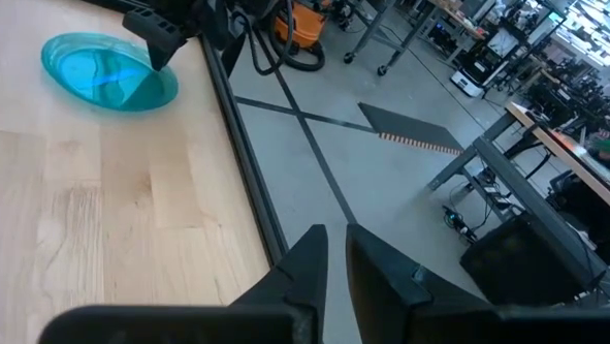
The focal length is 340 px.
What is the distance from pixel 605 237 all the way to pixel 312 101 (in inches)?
79.51

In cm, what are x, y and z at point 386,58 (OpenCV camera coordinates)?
(106.7, -148.8, 437.8)

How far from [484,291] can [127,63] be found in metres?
2.272

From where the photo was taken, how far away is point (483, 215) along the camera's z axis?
102.85 inches

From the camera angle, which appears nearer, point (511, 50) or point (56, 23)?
point (56, 23)

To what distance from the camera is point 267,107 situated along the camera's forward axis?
2220mm

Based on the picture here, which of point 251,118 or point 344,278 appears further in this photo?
point 251,118

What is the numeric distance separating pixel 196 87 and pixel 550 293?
211.0 cm

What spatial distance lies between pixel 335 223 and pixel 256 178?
139.4 centimetres

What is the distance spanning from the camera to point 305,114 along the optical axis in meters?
2.379

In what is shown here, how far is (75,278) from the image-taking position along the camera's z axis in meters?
0.256

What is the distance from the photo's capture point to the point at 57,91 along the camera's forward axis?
371 millimetres

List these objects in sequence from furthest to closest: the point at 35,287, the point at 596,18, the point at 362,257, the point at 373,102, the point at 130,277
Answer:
the point at 596,18 → the point at 373,102 → the point at 130,277 → the point at 35,287 → the point at 362,257

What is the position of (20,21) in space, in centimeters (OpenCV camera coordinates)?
(-36.1, -19.1, 41.6)

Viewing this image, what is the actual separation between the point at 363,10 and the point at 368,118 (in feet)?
5.002

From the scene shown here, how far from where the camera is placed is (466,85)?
4.962 meters

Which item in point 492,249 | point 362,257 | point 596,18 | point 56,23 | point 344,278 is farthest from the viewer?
point 596,18

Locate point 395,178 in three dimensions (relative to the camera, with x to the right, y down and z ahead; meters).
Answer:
(0.651, 0.045, 2.393)

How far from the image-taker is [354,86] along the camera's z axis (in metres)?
3.195

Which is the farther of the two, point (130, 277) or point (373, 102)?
point (373, 102)

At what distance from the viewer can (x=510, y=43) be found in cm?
454.7

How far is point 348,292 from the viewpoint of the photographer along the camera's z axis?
58.58 inches

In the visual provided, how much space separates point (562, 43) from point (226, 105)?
518.4 cm
